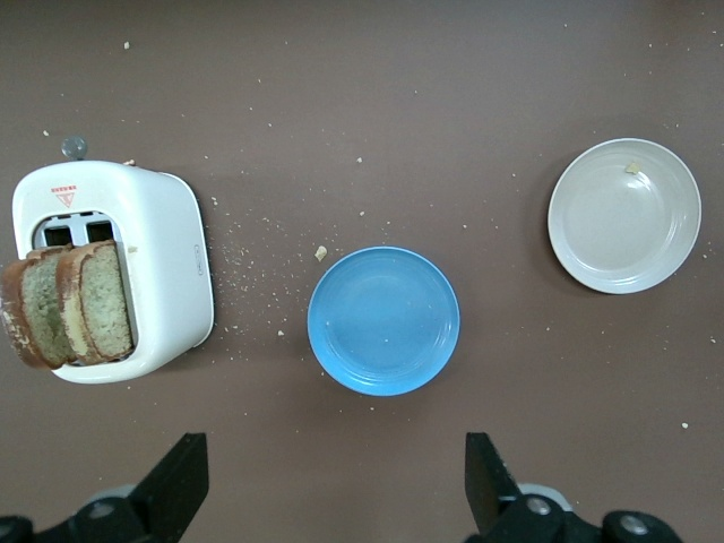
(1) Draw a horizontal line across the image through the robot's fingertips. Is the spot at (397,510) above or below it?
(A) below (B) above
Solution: A
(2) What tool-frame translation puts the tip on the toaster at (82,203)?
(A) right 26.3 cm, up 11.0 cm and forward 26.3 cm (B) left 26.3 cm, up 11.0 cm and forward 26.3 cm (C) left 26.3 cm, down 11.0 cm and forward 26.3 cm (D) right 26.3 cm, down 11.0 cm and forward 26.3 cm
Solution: B
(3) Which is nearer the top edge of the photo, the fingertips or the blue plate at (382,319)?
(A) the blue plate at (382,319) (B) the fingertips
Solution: A
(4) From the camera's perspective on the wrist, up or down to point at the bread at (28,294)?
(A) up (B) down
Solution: A
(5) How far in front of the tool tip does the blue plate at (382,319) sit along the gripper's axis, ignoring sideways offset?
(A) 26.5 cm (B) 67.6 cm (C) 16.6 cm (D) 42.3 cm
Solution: D
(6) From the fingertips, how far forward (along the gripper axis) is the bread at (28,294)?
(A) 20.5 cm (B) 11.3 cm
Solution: A
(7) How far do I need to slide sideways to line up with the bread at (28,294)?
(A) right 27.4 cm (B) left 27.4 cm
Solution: B
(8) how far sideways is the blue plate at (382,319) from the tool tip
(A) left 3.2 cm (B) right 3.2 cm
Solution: B
